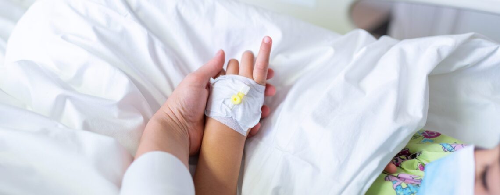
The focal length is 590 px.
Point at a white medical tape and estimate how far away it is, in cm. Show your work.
Location: (235, 102)
Endpoints: (210, 84), (260, 118)
Span in the image = sqrt((260 - 210)^2 + (118 - 84)^2) = 60 px
Physical span: about 6.6 cm
Depth = focal length * physical span / span in the image = 590 * 6.6 / 60 = 64.9 cm
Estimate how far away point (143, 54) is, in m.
0.682
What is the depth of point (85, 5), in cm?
70.4
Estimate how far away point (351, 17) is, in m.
0.863
